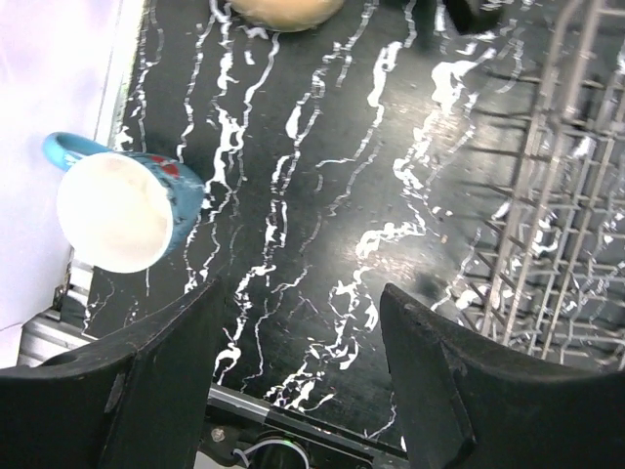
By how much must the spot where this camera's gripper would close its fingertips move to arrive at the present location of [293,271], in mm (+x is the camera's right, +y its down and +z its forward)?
(-10, 14, 216)

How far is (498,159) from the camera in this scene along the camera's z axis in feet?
1.047

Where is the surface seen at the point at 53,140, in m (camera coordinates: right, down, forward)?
(-0.177, -0.068, 0.265)

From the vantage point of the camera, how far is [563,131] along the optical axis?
1.005ft

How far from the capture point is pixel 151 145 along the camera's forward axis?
345mm

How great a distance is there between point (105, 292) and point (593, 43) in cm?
48.5

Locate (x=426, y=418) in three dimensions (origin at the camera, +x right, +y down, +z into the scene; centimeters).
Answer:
(2.8, 4.2, 8.8)

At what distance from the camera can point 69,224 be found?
25.9 centimetres

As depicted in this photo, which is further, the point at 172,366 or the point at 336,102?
the point at 336,102

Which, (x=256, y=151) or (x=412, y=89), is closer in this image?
(x=412, y=89)

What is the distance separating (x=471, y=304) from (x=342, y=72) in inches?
9.35

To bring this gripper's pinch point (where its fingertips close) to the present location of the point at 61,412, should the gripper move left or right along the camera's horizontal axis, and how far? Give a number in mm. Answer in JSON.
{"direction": "left", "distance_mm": 33}

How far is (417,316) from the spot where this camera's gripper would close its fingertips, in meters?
0.058

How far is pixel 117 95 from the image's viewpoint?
1.114 ft

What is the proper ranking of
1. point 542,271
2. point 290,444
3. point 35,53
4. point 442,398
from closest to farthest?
1. point 442,398
2. point 35,53
3. point 542,271
4. point 290,444

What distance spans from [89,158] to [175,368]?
0.205 m

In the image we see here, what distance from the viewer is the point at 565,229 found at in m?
0.327

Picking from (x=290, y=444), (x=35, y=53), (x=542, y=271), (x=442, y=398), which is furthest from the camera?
(x=290, y=444)

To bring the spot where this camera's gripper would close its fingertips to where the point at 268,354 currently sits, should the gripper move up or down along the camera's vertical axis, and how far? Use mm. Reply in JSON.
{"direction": "down", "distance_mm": 102}

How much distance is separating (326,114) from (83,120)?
22.9 cm

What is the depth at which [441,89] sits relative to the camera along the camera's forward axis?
0.309 meters

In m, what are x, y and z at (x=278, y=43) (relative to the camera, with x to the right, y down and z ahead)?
(-0.022, -0.158, 0.311)

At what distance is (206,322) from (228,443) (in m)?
0.381

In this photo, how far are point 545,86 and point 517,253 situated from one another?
0.140 metres

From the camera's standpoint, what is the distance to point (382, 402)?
396 millimetres

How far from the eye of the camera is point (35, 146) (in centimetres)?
31.6
